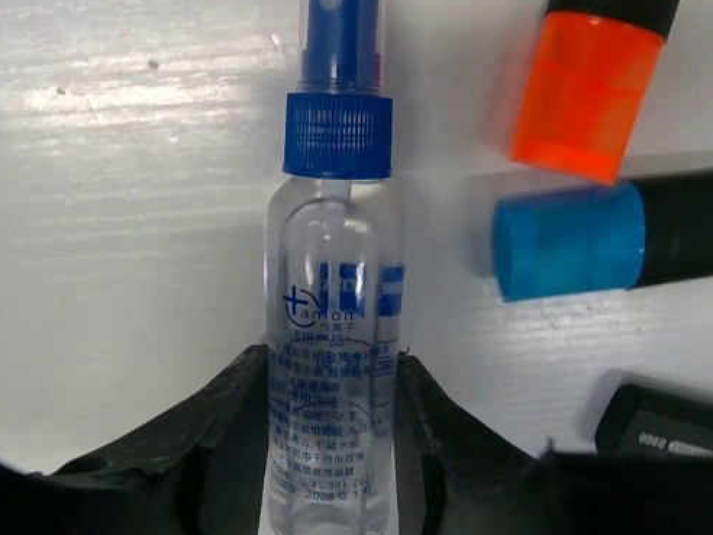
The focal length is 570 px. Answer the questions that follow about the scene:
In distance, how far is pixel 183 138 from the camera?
0.443 feet

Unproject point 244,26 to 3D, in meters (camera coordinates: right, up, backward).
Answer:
(-0.025, 0.054, -0.130)

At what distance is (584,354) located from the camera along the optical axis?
157 mm

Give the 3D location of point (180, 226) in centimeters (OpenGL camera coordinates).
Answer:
(-4.3, 1.0, -14.0)

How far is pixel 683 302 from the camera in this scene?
0.156 meters

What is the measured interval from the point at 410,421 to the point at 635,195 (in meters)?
0.079

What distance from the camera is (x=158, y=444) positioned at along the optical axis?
82mm

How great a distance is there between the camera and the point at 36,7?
126mm

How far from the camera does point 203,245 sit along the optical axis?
0.465 ft

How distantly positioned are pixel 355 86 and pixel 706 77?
0.297 ft

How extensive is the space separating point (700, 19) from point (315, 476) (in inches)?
5.51

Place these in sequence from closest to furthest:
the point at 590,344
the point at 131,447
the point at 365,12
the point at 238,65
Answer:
the point at 131,447 < the point at 365,12 < the point at 238,65 < the point at 590,344

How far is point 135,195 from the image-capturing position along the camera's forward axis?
13.8 centimetres

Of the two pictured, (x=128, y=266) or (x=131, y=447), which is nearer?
(x=131, y=447)

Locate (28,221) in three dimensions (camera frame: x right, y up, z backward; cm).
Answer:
(-7.9, 1.1, -13.7)

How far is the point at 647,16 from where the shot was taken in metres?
0.121

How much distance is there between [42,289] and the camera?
0.141 m

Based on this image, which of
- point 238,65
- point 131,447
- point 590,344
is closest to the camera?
point 131,447

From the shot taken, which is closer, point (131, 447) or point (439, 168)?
point (131, 447)

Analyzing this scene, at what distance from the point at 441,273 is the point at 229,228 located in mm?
55

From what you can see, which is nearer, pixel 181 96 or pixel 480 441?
pixel 480 441

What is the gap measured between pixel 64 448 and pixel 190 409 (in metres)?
0.079

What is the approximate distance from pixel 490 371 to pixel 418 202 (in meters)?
0.052
